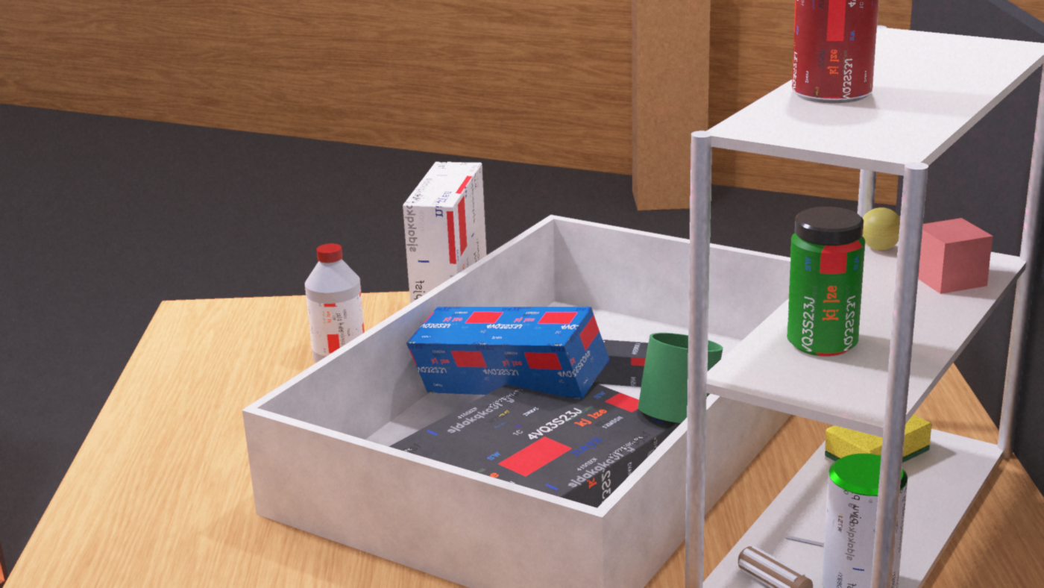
Okay, the block at <954, 256> versus the spot at pixel <748, 321>: which one's closer to the camera?
Options: the spot at pixel <748, 321> | the block at <954, 256>
the block at <954, 256>
Is the bottle at <332, 303> nearer than 0.85m to the camera or not?
Options: Yes | No
No
How far from the camera would you say the spot at pixel <945, 440> is?
Options: 0.17m | 0.71m | 0.35m | 1.45m
1.45m
distance from the can at <856, 522> to the bottle at <332, 303>?
Options: 1.12m | 0.73m
0.73m
Can you tell me whether the can at <856, 522> or the spot at pixel <488, 240> is closer to the camera?
Options: the spot at pixel <488, 240> | the can at <856, 522>
the can at <856, 522>
From where the camera stands, is the spot at pixel <347, 145> or the hex key at <804, 540> closer?
Options: the spot at pixel <347, 145> | the hex key at <804, 540>
the hex key at <804, 540>
